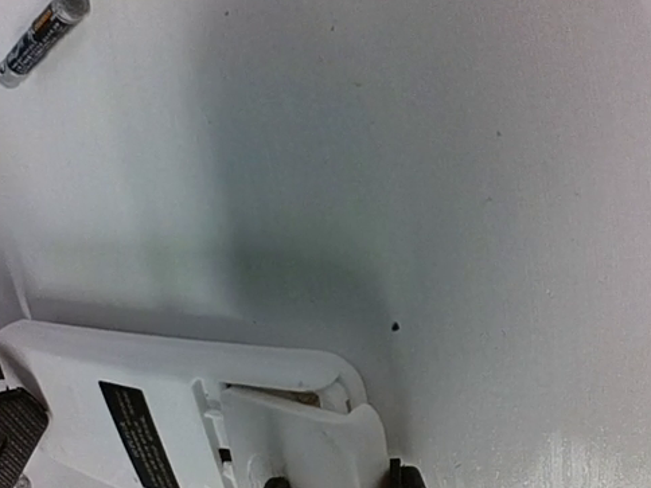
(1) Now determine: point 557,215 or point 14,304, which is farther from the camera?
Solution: Point 14,304.
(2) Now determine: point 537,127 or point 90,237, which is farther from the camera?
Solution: Point 90,237.
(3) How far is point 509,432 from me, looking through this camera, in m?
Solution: 0.085 meters.
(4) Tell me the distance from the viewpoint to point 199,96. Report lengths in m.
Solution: 0.096 meters.
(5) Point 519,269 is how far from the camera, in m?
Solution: 0.077 meters.
